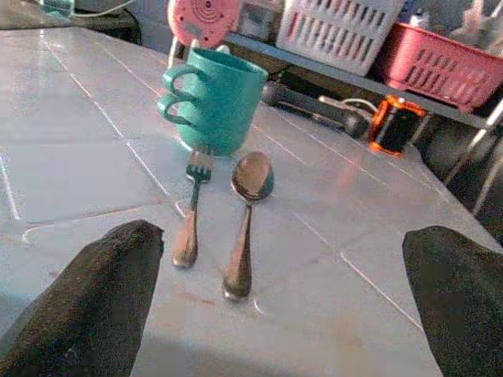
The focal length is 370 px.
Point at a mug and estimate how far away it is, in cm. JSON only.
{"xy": [219, 96], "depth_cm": 34.3}
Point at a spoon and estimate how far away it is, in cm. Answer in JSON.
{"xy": [251, 182], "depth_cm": 33.2}
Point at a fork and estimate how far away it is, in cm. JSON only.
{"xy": [199, 171], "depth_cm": 34.2}
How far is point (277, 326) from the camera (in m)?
0.212
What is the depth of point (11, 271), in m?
0.187
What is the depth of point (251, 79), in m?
0.341
